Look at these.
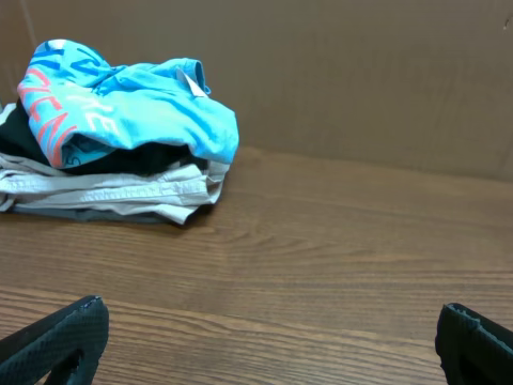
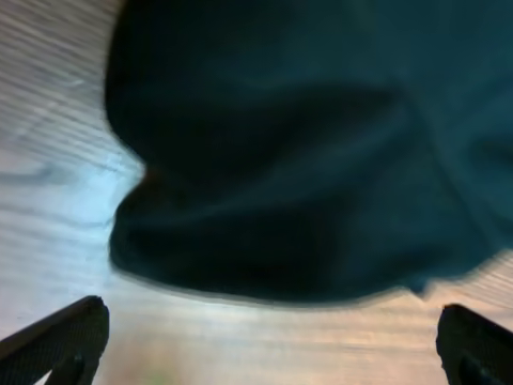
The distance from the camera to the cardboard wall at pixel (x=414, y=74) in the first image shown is 52.7 cm.
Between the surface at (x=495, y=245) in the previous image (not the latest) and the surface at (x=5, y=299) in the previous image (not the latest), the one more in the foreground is the surface at (x=5, y=299) in the previous image (not the latest).
